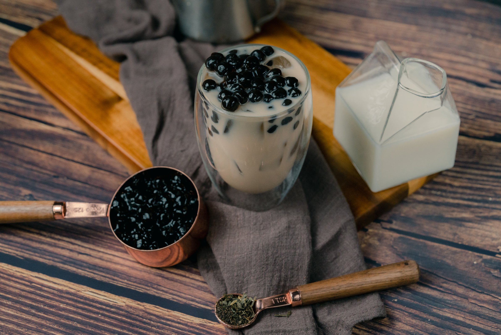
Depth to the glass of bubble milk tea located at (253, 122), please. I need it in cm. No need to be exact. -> It's about 46 centimetres away.
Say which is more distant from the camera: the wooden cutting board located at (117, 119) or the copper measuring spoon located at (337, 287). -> The wooden cutting board sits farther back.
